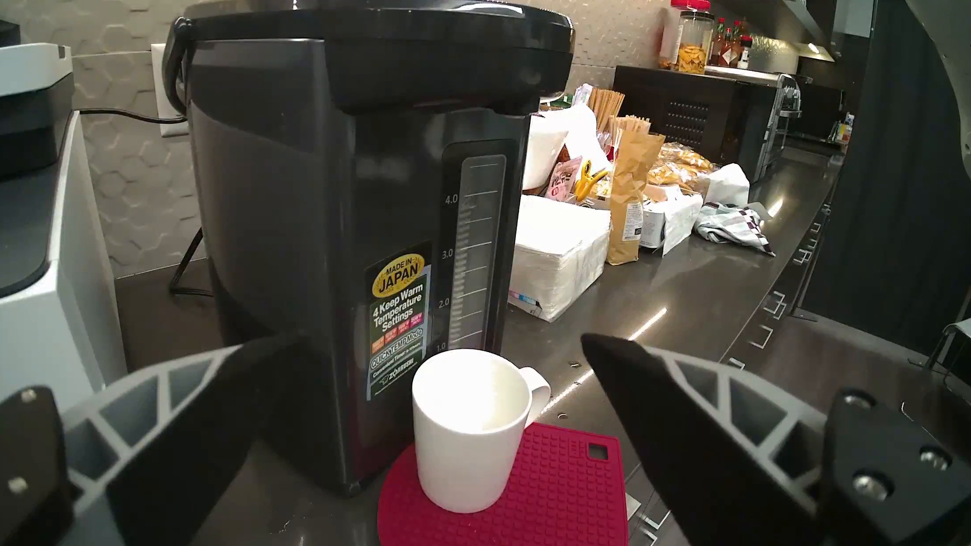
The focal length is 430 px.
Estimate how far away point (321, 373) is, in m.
0.256
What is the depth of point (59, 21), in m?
0.414
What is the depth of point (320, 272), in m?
0.228
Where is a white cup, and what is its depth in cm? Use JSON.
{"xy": [474, 401], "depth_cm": 31.5}
